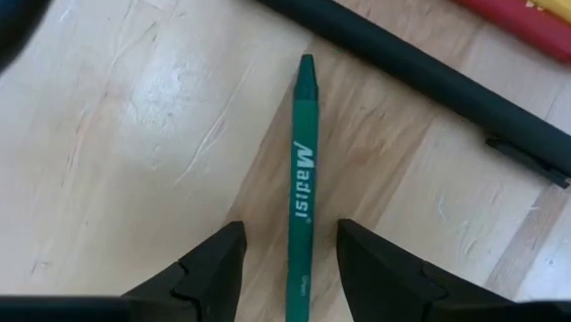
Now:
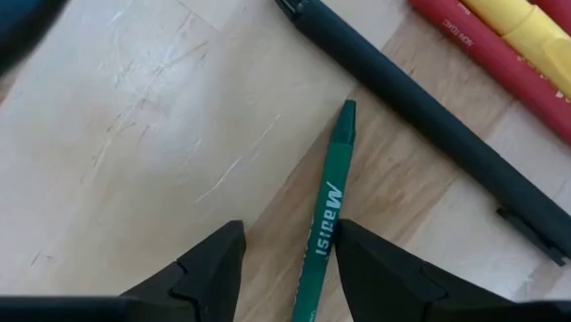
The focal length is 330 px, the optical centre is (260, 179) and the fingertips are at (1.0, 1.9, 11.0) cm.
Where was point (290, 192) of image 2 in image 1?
[265, 160]
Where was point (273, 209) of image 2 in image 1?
[251, 181]
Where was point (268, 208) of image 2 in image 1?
[245, 181]
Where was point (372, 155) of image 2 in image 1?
[343, 106]
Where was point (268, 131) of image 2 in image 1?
[231, 101]
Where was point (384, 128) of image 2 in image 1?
[351, 76]
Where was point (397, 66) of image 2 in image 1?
[351, 10]
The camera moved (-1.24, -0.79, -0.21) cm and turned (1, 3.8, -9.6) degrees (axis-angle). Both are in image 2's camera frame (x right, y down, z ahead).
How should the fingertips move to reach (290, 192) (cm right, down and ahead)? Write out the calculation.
Match in image 1: (265, 160)
Lens distortion: small
Corrected for the turn = (265, 160) rotated by (-1, -3.8, 9.6) degrees = (246, 165)
Parallax in x = 246 − 290 = -44 px
Pixels from centre = 246 − 260 = -14 px
Depth = (focal length × move right − pixels from centre × move ahead) ÷ parallax = (330 × (-1.24) − (-14) × (-0.21)) ÷ (-44) = (-409.2 − 2.94) ÷ (-44) = -412.14 ÷ (-44) = 9.4 cm
Right of the camera = (x − centre x) × depth ÷ focal length = (290 − 260) × 9.4 ÷ 330 = 0.9 cm
Down from the camera = (y − centre y) × depth ÷ focal length = (192 − 179) × 9.4 ÷ 330 = 0.4 cm
Offset = (right, down, depth) − fingertips = (0.9, 0.4, 9.4) − (1.0, 1.9, 11.0) = (-0.1, -1.5, -1.6) cm
If I closed now, would that point be between the fingertips? no
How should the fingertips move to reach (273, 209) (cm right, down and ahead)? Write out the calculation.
Match in image 1: (251, 181)
Lens distortion: small
Corrected for the turn = (251, 181) rotated by (-1, -3.8, 9.6) degrees = (228, 183)
Parallax in x = 228 − 273 = -45 px
Pixels from centre = 228 − 260 = -32 px
Depth = (focal length × move right − pixels from centre × move ahead) ÷ parallax = (330 × (-1.24) − (-32) × (-0.21)) ÷ (-45) = (-409.2 − 6.72) ÷ (-45) = -415.92 ÷ (-45) = 9.2 cm
Right of the camera = (x − centre x) × depth ÷ focal length = (273 − 260) × 9.2 ÷ 330 = 0.4 cm
Down from the camera = (y − centre y) × depth ÷ focal length = (209 − 179) × 9.2 ÷ 330 = 0.8 cm
Offset = (right, down, depth) − fingertips = (0.4, 0.8, 9.2) − (1.0, 1.9, 11.0) = (-0.6, -1.1, -1.8) cm
If I closed now, would that point be between the fingertips? maybe
